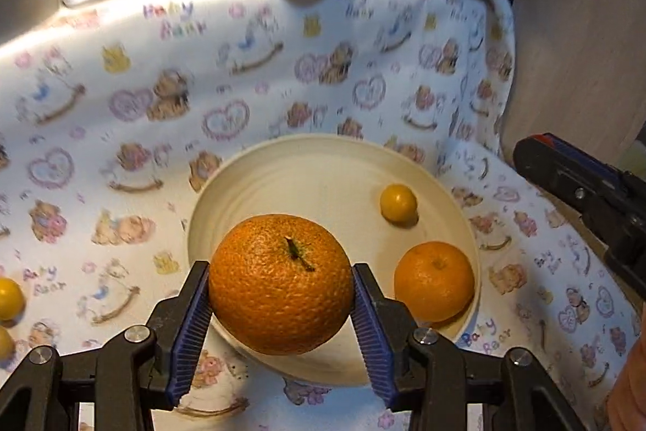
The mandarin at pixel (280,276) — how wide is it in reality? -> 4.4 centimeters.
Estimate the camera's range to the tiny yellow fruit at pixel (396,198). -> 23.1 centimeters.
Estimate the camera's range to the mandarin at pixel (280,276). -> 9.0 centimeters.
